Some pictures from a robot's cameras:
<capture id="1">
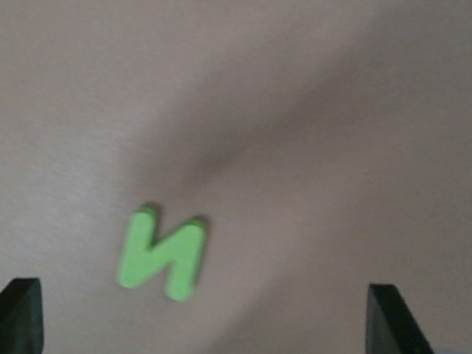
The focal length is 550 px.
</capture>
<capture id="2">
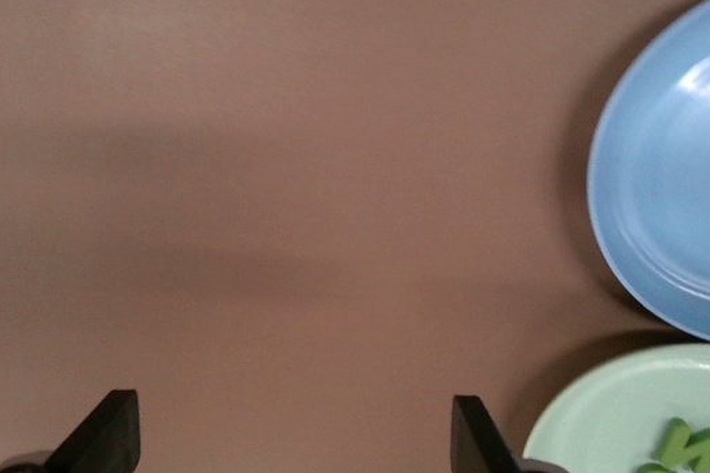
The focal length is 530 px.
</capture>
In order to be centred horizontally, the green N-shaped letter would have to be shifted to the left.
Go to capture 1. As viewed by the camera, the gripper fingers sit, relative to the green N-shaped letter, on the right.
